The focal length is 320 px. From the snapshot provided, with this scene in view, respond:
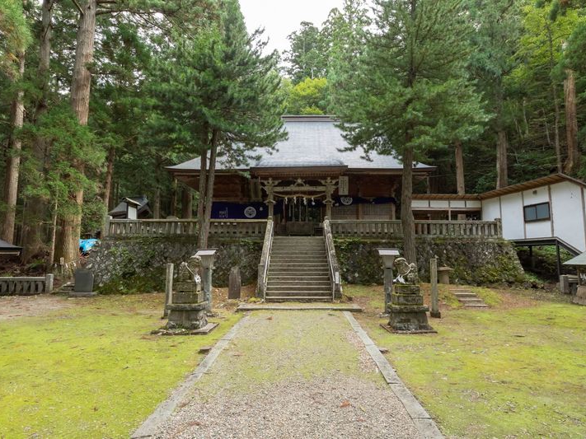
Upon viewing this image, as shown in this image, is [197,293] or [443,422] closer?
[443,422]

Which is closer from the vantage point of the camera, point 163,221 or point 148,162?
point 163,221

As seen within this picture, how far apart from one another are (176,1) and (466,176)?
78.6ft

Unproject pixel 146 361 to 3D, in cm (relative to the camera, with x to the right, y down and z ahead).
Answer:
(-228, 222, 505)

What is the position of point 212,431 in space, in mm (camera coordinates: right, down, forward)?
(-740, 1946, 2960)

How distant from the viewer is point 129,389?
3.99m

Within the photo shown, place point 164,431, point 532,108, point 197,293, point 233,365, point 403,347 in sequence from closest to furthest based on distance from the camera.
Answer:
point 164,431, point 233,365, point 403,347, point 197,293, point 532,108

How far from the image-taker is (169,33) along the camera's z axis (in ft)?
49.6

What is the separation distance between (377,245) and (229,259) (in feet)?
20.7

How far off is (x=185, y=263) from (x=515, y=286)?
1302 cm

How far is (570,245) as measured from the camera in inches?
532

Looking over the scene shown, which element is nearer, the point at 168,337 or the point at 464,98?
the point at 168,337

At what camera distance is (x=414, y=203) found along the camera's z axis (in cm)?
1906

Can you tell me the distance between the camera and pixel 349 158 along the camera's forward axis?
18.2 m

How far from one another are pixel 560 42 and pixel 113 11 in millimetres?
23949

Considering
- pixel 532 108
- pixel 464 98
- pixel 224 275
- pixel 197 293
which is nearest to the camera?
pixel 197 293

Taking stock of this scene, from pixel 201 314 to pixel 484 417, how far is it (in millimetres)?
5745

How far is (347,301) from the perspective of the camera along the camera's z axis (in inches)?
408

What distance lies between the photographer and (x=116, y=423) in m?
3.15

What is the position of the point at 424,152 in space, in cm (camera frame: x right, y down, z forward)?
(543, -276, 1315)

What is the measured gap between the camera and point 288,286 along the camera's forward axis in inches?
442

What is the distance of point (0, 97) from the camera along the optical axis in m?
16.9

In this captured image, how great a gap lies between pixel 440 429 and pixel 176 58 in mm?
12908
